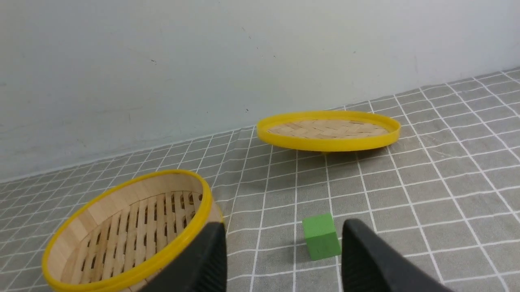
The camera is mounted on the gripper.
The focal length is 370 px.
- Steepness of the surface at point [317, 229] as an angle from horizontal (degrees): 1
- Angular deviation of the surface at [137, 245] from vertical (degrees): 88
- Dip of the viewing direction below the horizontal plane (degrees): 27
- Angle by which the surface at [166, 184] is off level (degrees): 87
